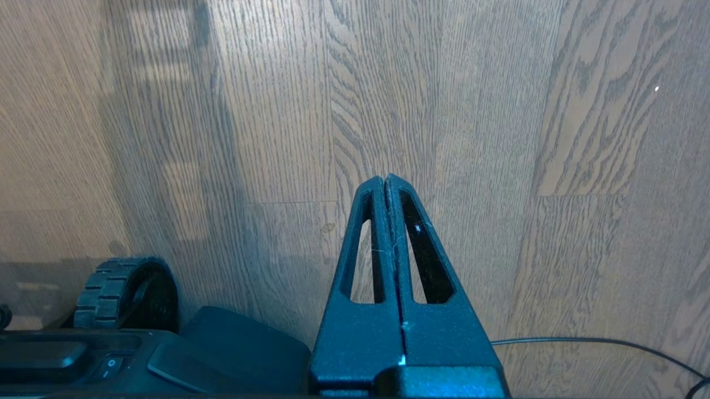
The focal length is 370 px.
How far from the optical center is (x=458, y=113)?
434mm

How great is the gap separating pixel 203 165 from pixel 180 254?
15.0 cm

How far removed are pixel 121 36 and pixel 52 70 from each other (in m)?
0.101

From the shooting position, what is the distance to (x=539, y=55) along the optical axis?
15.94 inches

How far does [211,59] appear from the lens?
423 mm

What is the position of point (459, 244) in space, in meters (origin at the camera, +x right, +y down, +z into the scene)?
(0.142, 0.063, 0.504)

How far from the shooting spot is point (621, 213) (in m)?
0.479

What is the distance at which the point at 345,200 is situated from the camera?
1.603ft

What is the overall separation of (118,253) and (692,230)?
2.644 feet

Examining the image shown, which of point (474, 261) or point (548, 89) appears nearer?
point (548, 89)

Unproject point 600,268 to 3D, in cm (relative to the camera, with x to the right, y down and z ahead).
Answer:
(34.4, 9.7, 51.2)

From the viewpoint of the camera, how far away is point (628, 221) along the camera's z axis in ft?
1.586

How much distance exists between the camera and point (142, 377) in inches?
12.68

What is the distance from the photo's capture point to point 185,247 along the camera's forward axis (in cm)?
53.0

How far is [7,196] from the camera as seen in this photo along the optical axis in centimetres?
50.8

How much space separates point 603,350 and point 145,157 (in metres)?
0.731

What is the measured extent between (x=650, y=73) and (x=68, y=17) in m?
0.651

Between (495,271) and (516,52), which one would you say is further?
(495,271)

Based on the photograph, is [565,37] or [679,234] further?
[679,234]

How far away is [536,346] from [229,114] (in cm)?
56.5

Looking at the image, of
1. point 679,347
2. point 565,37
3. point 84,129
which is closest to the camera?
point 565,37

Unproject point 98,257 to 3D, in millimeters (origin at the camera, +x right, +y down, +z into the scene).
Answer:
(-382, 87, 544)

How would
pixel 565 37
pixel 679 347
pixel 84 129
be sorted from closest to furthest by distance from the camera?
pixel 565 37 → pixel 84 129 → pixel 679 347
